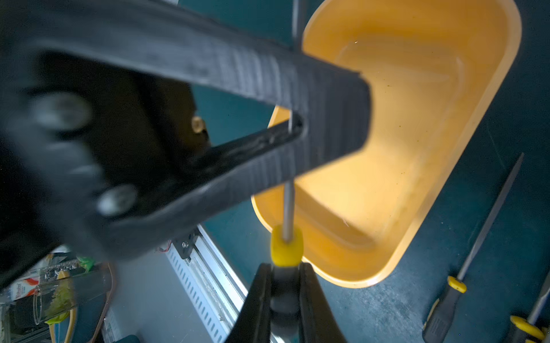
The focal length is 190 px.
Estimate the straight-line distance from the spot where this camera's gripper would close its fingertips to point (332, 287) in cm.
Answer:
17.8

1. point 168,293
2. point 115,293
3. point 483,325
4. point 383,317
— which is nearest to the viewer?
point 483,325

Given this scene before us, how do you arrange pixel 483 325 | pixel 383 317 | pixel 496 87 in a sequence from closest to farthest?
pixel 496 87 < pixel 483 325 < pixel 383 317

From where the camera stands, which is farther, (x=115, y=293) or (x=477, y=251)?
(x=115, y=293)

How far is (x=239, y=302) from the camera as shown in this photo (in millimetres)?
307

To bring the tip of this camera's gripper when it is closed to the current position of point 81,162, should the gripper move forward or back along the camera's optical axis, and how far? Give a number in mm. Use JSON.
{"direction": "back", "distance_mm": 51}

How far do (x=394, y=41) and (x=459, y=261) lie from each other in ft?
0.724

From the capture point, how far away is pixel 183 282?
388mm

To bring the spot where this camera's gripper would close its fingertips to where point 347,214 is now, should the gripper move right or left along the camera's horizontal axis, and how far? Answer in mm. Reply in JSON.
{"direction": "right", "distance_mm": 85}

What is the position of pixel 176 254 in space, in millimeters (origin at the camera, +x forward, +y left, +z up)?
(407, 210, -168)

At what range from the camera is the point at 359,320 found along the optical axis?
219 mm

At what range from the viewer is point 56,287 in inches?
19.92

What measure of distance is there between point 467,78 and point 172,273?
0.546 metres

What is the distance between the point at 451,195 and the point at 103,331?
905 mm

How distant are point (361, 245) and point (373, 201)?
1.94 inches

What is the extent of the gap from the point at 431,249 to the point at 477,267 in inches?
1.31

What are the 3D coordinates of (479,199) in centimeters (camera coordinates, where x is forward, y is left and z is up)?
(17.4, -18.4, -2.5)

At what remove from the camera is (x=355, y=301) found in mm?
222

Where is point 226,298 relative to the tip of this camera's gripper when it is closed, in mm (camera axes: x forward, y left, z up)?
(229, 84, -152)

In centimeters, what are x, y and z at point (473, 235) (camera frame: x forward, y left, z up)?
(17.5, -18.0, -5.6)

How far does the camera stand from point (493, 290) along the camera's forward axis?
166 mm

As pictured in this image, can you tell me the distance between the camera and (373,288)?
0.214m

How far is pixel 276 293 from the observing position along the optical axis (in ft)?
0.242

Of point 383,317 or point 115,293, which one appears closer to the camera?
point 383,317

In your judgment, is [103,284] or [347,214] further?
[103,284]

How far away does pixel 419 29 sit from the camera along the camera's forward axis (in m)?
0.200

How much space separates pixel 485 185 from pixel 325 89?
0.217 m
